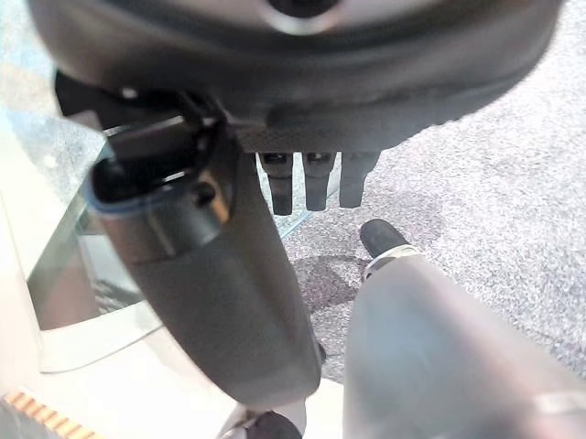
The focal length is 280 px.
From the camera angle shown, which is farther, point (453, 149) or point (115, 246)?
point (453, 149)

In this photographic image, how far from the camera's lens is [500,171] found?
0.522 m

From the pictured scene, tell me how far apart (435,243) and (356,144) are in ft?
1.829

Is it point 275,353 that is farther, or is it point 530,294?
point 530,294

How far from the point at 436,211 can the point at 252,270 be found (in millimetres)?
568

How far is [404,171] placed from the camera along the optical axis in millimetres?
575

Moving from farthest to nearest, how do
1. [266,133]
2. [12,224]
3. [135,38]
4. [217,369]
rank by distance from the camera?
[12,224]
[217,369]
[266,133]
[135,38]

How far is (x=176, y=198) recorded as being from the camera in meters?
0.061

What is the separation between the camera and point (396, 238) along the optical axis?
0.542 meters

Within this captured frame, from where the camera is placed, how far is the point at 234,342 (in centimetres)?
8.6

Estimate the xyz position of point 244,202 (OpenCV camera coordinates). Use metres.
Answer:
(-0.013, -0.007, 0.073)

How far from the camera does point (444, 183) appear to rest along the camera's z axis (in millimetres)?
554

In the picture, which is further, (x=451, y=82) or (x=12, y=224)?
(x=12, y=224)

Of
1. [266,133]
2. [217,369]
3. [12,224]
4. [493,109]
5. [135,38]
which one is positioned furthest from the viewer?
[493,109]

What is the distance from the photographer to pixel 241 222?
0.072 metres

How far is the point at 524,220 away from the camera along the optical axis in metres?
0.509

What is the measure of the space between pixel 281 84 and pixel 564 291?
670 mm

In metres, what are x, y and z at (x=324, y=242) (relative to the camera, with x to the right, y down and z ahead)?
(0.073, 0.033, 0.623)

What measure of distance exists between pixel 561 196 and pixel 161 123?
2.198 ft

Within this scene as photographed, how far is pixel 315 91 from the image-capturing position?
53mm

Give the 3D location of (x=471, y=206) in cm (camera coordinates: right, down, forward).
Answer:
(34.5, -4.3, 53.6)

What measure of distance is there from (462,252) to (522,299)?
5.04 inches

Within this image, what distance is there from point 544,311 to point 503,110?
0.380 metres
